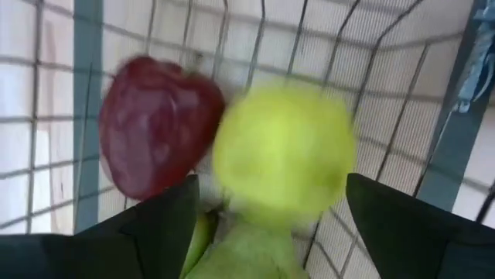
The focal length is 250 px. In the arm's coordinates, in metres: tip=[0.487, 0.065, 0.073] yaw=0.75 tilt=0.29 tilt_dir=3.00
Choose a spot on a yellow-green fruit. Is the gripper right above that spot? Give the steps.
Yellow-green fruit: pixel (282, 151)
Where the gripper would land: (272, 185)
Error right in the image ≈ 0.004 m
Error up in the image ≈ 0.014 m
Image right, in the arm's axes = (cos(yaw), sin(yaw)) = (cos(0.75), sin(0.75)) = (0.732, 0.682)
Image up, in the arm's axes = (-sin(yaw), cos(yaw)) = (-0.682, 0.732)
Move = error right × image right + error up × image up = 0.004 × (0.732, 0.682) + 0.014 × (-0.682, 0.732) = (-0.007, 0.013) m
New position = tip + move = (0.487, 0.065) + (-0.007, 0.013) = (0.480, 0.078) m
Length of the move = √((-0.007)² + 0.013²) = 0.015 m
Lined up (within 0.02 m)? 0.015 < 0.02, so yes
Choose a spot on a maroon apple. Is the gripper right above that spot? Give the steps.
Maroon apple: pixel (158, 135)
Where the gripper would land: (272, 185)
Error right in the image ≈ -0.061 m
Error up in the image ≈ 0.020 m
Image right, in the arm's axes = (cos(yaw), sin(yaw)) = (cos(0.75), sin(0.75)) = (0.732, 0.682)
Image up, in the arm's axes = (-sin(yaw), cos(yaw)) = (-0.682, 0.732)
Move = error right × image right + error up × image up = -0.061 × (0.732, 0.682) + 0.020 × (-0.682, 0.732) = (-0.058, -0.027) m
New position = tip + move = (0.487, 0.065) + (-0.058, -0.027) = (0.429, 0.038) m
Length of the move = √((-0.058)² + (-0.027)²) = 0.064 m
Lined up (within 0.02 m)? 0.064 ≥ 0.02, so no
